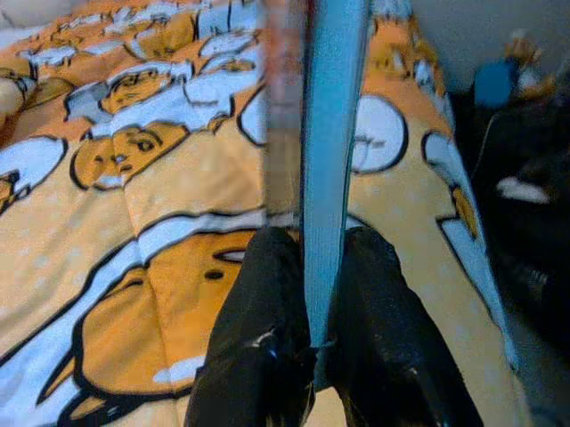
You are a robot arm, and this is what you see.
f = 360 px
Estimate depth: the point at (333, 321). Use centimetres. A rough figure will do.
8

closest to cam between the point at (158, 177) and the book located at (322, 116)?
book located at (322, 116)

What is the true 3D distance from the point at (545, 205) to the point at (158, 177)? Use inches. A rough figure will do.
33

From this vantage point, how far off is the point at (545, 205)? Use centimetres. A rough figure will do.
80

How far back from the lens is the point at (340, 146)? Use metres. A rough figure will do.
0.07

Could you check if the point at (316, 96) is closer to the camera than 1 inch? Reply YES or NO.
NO

